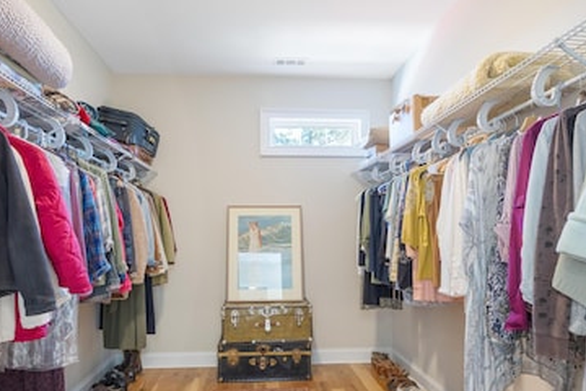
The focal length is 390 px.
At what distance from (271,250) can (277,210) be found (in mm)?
353

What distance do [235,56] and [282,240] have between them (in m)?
1.54

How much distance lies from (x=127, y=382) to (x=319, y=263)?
5.95 feet

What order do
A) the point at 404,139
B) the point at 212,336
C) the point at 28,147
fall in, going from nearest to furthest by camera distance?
the point at 28,147, the point at 404,139, the point at 212,336

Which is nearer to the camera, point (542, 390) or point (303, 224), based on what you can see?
point (542, 390)

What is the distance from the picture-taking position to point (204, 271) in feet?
10.9

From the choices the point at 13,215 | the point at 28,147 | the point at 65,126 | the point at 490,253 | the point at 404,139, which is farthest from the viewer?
the point at 404,139

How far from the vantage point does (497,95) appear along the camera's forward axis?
70.7 inches

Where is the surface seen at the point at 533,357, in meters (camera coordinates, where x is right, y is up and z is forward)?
(0.83, -0.57, 1.34)

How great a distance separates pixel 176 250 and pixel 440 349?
2.20m

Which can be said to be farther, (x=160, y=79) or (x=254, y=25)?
(x=160, y=79)

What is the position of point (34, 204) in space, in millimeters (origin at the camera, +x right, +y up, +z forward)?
(-839, -34, 1218)

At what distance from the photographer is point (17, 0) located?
1.29m

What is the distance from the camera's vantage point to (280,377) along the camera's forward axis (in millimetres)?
2899

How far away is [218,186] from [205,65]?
3.27ft

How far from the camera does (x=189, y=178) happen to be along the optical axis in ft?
11.1

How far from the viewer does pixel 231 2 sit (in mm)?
2457

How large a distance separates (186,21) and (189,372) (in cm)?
265

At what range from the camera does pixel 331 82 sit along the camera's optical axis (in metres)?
3.63

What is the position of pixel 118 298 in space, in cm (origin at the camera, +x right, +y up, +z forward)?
(-114, -68, 240)

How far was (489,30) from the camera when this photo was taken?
87.0 inches

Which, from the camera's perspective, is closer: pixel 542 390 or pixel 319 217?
pixel 542 390

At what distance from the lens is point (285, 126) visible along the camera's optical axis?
357 cm
